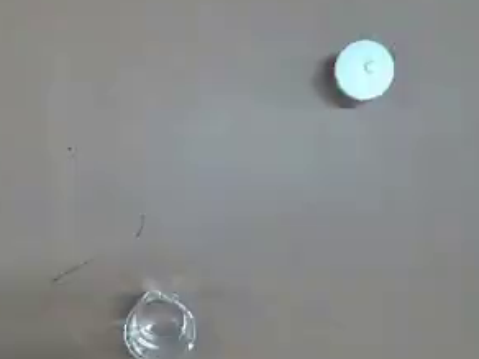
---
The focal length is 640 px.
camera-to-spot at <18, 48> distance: 57.7 centimetres
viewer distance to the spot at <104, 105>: 58.6 centimetres
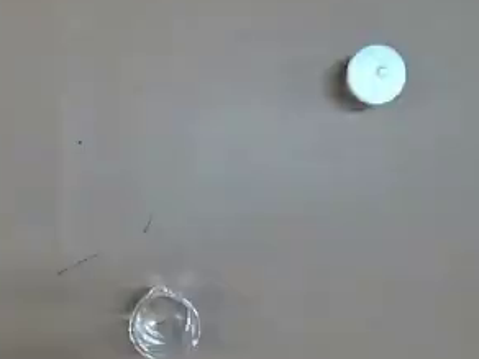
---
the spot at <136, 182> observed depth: 59.0 centimetres
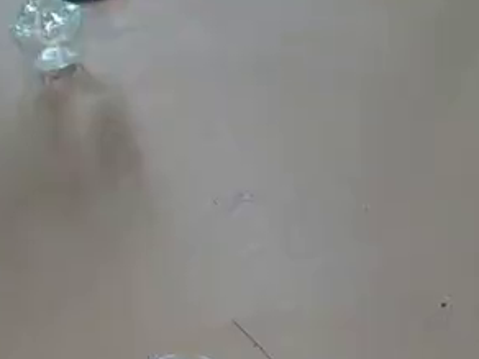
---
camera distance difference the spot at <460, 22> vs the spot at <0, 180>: 11.5 centimetres
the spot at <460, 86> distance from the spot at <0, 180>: 39.6 centimetres
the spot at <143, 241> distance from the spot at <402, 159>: 20.2 centimetres
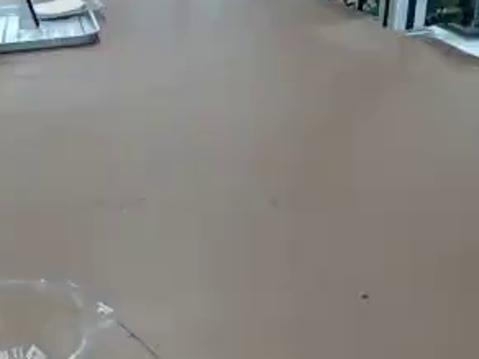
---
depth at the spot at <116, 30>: 86.0 centimetres
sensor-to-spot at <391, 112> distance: 54.4 centimetres
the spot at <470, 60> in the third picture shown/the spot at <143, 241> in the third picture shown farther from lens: The spot at <470, 60> in the third picture shown
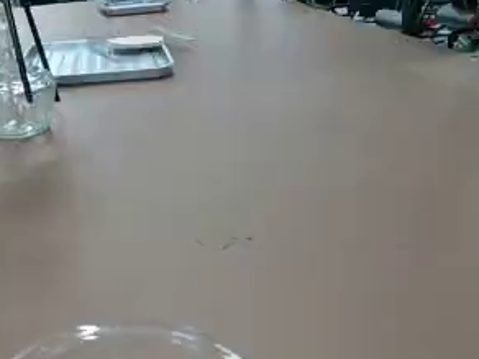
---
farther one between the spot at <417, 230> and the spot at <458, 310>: The spot at <417, 230>
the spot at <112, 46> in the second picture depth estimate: 59.1 centimetres
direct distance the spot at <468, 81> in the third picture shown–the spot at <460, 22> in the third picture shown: 10.5 centimetres
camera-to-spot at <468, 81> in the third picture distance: 56.6 centimetres
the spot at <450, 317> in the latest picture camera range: 29.1 centimetres
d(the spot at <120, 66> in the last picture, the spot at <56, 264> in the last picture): 49.1 centimetres
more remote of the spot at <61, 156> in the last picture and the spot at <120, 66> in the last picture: The spot at <120, 66> in the last picture
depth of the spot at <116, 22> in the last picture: 126.2 centimetres
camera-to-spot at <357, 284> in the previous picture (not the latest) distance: 31.9 centimetres
